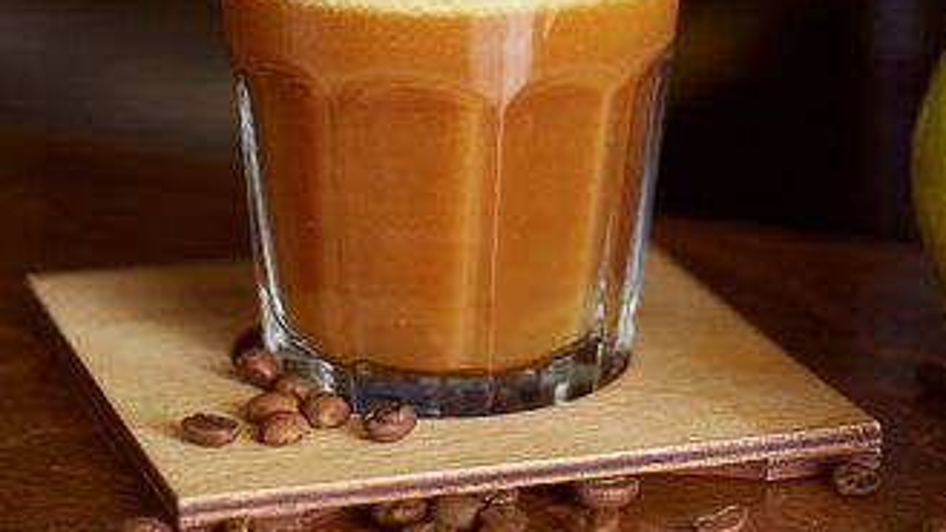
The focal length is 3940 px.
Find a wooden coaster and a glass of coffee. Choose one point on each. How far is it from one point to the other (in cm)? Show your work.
Wooden coaster: pixel (329, 473), depth ≈ 60.7 cm
Glass of coffee: pixel (449, 79), depth ≈ 64.1 cm
Gap in the image plane ≈ 6.1 cm
Depth gap = 64.1 - 60.7 = 3.4 cm
Distance = √(gap in the image plane² + depth gap²) = √(6.1² + 3.4²) = 7.0 cm
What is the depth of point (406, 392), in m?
0.648
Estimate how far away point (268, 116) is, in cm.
66.4
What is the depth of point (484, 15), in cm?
63.8
